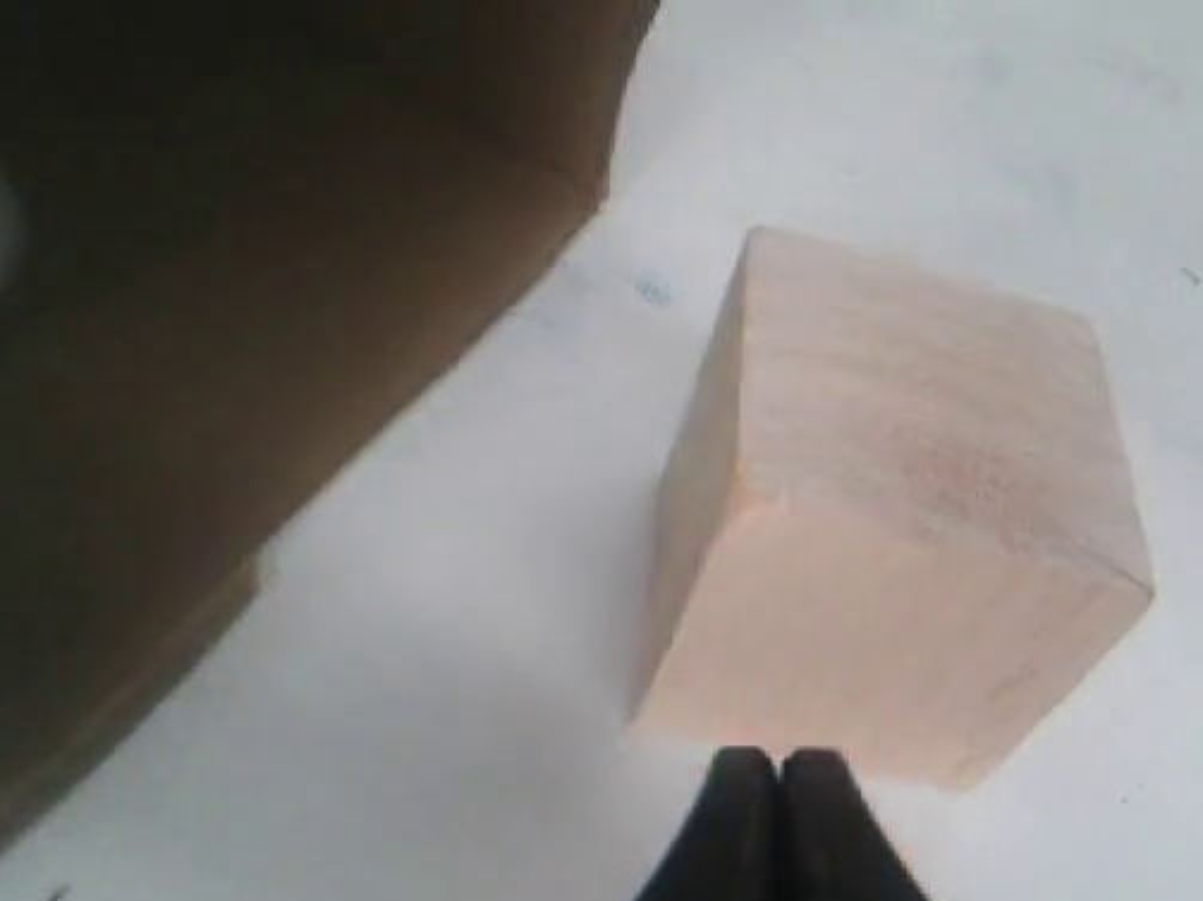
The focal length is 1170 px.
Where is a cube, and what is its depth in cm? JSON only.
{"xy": [900, 555], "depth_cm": 15.5}
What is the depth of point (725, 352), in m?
0.179
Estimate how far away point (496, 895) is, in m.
0.165
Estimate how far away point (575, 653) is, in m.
0.195
